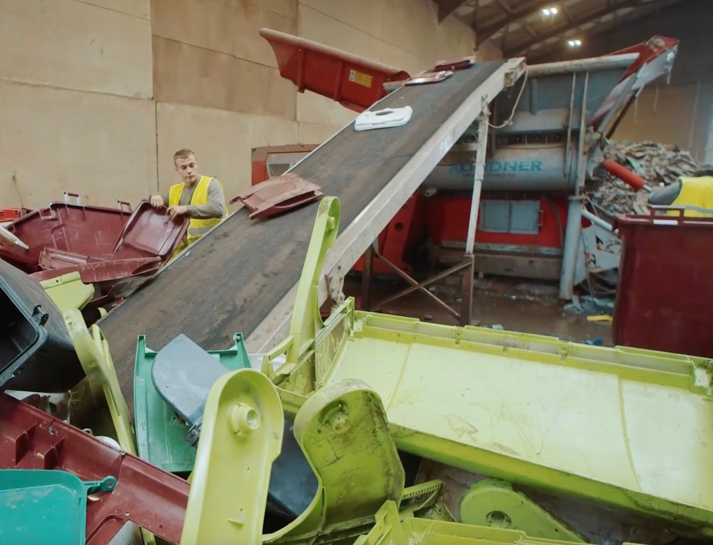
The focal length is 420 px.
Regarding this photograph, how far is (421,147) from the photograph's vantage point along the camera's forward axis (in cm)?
287

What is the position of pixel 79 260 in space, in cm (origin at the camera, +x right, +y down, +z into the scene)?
(-146, -6, 222)

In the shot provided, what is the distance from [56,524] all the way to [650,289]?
122 inches

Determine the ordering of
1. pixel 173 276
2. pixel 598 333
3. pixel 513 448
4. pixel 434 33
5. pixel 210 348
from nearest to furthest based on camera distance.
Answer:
pixel 513 448 → pixel 210 348 → pixel 173 276 → pixel 598 333 → pixel 434 33

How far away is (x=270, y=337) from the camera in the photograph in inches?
68.3

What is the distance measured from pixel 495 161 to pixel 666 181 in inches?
175

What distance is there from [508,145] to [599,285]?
185 centimetres

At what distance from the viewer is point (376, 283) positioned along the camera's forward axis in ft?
18.5

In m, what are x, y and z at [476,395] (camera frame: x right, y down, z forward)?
(0.40, 0.41, 1.41)

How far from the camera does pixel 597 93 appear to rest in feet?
12.7

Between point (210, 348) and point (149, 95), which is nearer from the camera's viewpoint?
point (210, 348)

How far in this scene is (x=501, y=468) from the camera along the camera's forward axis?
1132 mm

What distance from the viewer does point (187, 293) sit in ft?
7.27

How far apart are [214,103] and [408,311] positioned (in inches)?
154

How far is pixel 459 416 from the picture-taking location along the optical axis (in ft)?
4.43

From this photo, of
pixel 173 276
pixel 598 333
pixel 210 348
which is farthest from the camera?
pixel 598 333

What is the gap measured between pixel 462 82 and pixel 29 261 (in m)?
3.54

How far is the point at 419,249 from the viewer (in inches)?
214

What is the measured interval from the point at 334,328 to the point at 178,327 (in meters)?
0.83

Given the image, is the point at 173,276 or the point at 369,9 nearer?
the point at 173,276

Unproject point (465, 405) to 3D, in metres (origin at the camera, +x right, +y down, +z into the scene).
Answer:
(0.36, 0.43, 1.39)

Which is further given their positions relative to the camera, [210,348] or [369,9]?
[369,9]

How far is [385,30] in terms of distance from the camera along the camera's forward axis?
8867mm
